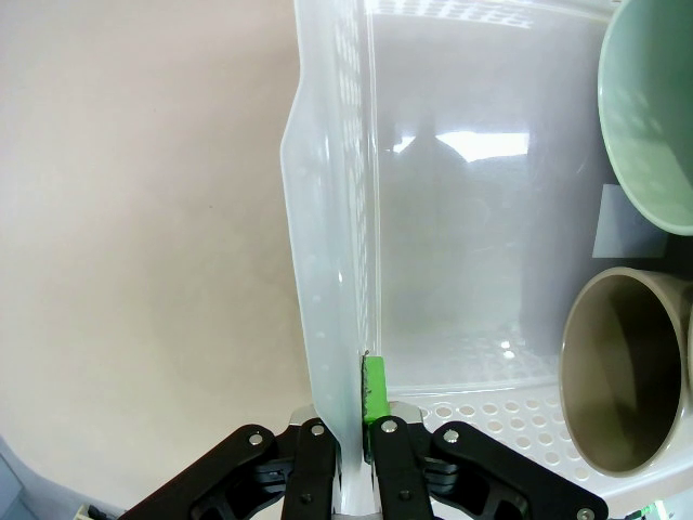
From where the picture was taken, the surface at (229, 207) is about 17.3 centimetres away.
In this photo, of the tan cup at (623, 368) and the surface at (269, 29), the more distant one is the tan cup at (623, 368).
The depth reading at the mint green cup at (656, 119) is 14.2 centimetres.
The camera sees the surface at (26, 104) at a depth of 15.7 centimetres.
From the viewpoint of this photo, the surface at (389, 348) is 20.2 centimetres away.
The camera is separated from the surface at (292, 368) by 20.8 centimetres.
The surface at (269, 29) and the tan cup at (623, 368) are 23.9 centimetres apart.
